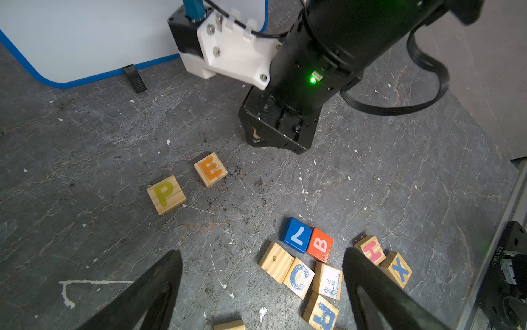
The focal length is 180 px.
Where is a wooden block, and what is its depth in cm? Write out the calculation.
Pixel: (165, 193)
Endpoints: (159, 182), (173, 208)
Apparent span = √((173 − 159)² + (208 − 182)²) = 30 px
Actual span ≈ 3.1 cm
Distance from the camera = focal length × actual span / apparent span = 180 × 3.1 / 30 = 18.6 cm
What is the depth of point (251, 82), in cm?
15.4
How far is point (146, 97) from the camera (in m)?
0.24
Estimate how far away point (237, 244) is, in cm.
21.6
